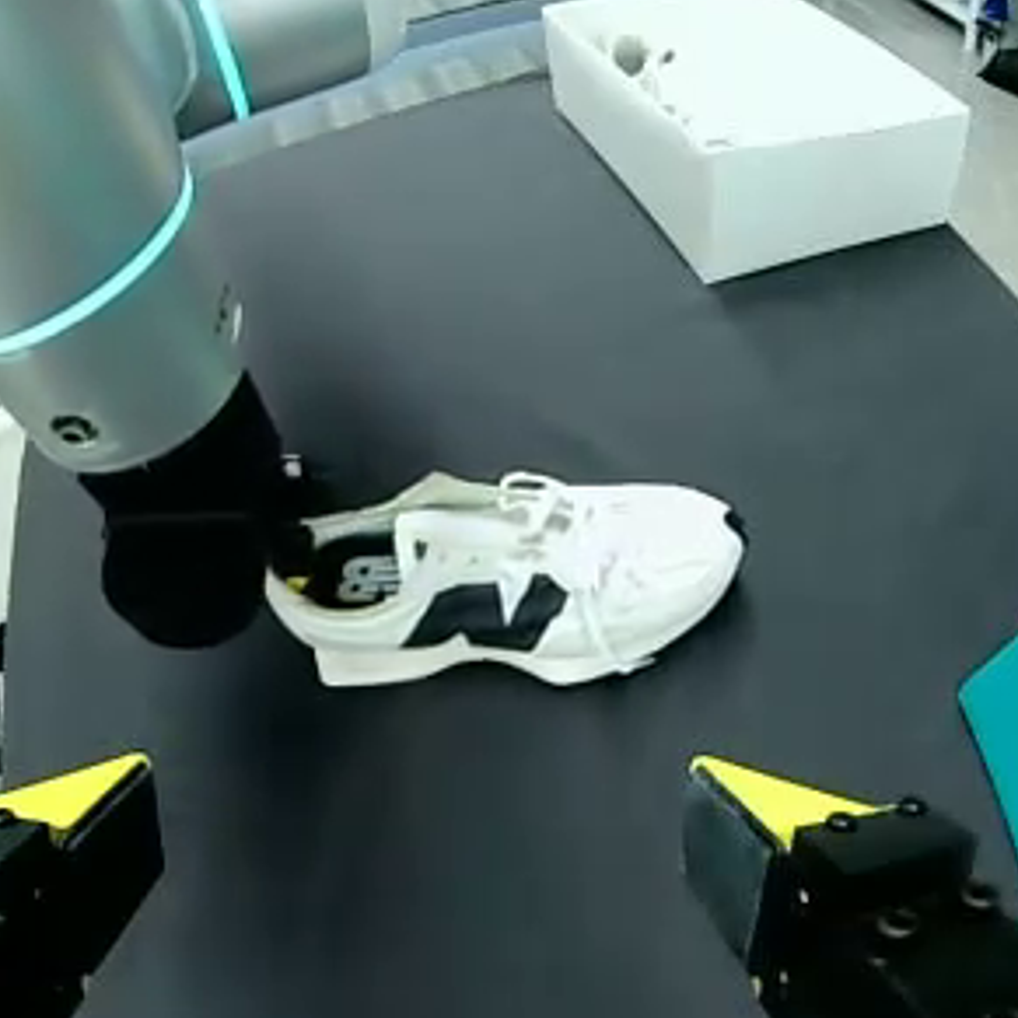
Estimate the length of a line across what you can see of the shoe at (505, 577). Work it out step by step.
Real size ≈ 10.7 cm
Opposite edges: (505, 477), (505, 662)
Size in pixels = 662 − 477 = 185 px
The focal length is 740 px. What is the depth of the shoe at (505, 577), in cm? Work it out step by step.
Distance = focal length × real size ÷ size in pixels = 740 × 10.7 ÷ 185 = 42.8 cm
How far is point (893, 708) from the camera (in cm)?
38.0
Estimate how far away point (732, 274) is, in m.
0.587
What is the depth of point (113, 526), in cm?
29.9
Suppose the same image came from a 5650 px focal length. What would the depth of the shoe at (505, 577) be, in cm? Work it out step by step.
Distance = focal length × real size ÷ size in pixels = 5650 × 10.7 ÷ 185 = 326.8 cm
